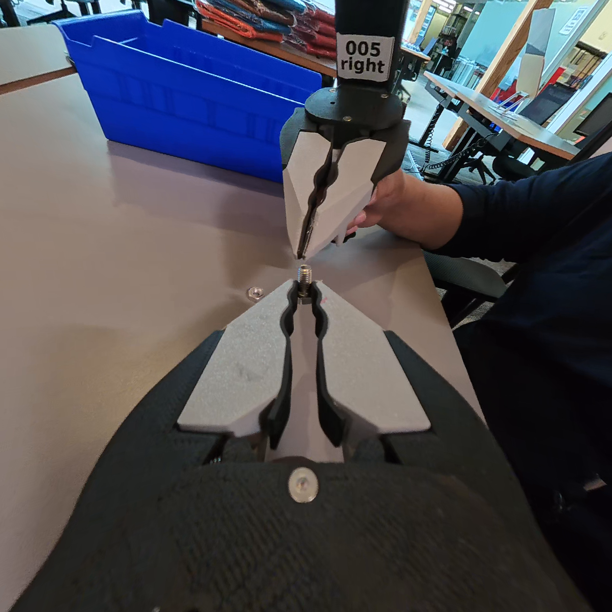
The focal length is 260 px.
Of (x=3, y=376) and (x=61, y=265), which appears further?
(x=61, y=265)

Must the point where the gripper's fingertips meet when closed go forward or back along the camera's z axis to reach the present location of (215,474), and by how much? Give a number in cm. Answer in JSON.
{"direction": "back", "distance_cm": 10.1}

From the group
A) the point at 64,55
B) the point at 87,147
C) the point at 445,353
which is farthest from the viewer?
the point at 64,55

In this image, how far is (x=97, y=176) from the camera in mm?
280

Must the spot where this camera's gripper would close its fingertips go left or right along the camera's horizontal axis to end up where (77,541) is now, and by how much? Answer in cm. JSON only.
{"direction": "left", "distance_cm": 4.0}

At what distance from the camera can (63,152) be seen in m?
0.290

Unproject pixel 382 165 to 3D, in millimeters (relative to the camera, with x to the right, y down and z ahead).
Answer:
(49, -89, 164)

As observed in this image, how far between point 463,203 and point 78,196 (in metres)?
0.451

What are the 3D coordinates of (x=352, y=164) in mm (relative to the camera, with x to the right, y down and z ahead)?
(30, -91, 165)

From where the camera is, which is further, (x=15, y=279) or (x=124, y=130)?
(x=124, y=130)

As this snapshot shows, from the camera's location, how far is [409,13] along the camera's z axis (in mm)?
4699

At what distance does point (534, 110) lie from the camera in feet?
8.865

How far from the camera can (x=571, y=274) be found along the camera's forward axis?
0.271 meters

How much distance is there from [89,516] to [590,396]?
0.344m

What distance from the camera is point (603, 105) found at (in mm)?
2188

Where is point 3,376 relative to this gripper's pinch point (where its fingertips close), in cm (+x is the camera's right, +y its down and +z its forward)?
(-17.5, 5.5, -0.4)

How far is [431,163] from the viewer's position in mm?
3239

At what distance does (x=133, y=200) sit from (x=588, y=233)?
0.497 m

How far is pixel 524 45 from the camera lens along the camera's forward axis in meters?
2.924

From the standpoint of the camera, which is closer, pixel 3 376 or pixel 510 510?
pixel 510 510

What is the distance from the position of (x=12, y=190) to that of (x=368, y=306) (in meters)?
0.352

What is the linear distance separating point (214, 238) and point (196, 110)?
16.3 centimetres

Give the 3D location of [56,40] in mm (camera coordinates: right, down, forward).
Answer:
(-479, -511, 494)

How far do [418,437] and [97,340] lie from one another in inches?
8.01

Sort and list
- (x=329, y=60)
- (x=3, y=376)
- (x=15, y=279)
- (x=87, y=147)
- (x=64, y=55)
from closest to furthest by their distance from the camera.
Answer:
(x=3, y=376), (x=15, y=279), (x=87, y=147), (x=64, y=55), (x=329, y=60)

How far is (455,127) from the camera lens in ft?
11.848

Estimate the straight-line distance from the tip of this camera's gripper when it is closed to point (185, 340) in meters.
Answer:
0.105
